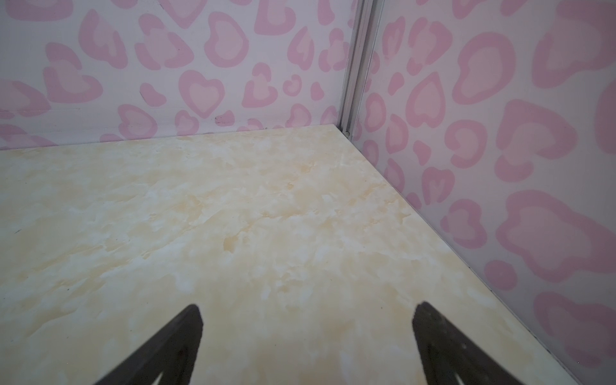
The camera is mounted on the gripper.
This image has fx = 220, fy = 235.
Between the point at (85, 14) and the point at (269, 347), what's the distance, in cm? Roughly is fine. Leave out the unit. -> 44
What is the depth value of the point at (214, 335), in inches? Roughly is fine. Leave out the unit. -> 7
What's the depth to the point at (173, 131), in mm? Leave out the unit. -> 404
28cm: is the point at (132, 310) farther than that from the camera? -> nope
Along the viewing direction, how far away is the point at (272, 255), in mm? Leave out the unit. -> 224
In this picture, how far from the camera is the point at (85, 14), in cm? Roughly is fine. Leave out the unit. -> 29
